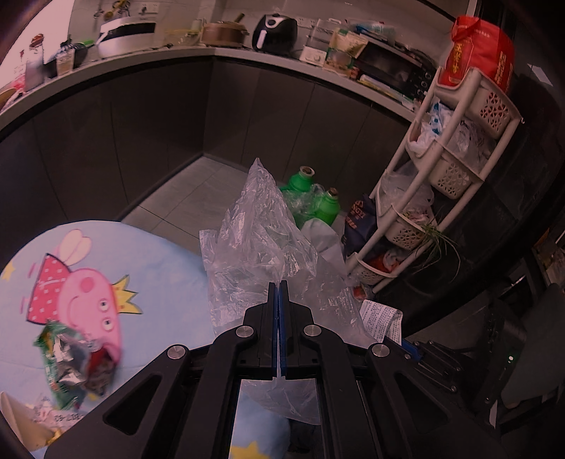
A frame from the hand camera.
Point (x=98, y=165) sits 63.2 cm from the camera.
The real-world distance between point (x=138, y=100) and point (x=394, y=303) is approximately 144.8 cm.
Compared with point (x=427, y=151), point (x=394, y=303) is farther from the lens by 32.5 cm.
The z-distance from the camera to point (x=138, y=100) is 65.2 cm.
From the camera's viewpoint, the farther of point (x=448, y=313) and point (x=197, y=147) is point (x=197, y=147).
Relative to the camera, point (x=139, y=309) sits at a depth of 22.9 cm.
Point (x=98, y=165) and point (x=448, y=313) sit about 142.4 cm from each other.
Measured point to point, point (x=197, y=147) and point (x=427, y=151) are 133.9 cm apart.
